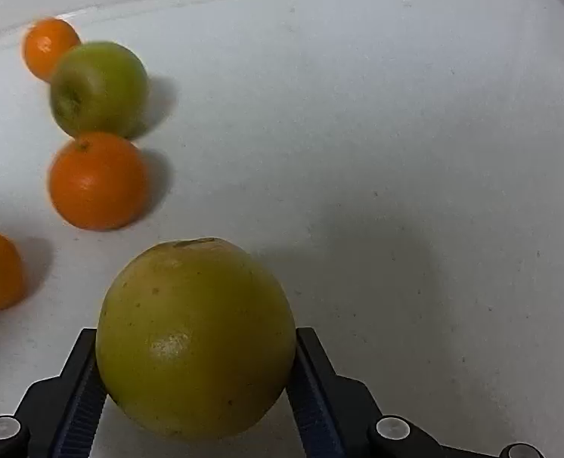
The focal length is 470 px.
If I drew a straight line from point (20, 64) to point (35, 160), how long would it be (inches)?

4.9 inches.

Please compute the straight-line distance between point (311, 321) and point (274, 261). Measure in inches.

1.1 inches.

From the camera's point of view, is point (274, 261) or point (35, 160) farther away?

Point (35, 160).

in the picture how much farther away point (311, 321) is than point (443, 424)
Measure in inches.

0.9 inches.

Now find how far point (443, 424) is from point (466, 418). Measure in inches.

0.3 inches.

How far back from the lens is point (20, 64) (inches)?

11.0 inches.

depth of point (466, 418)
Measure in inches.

5.2 inches.

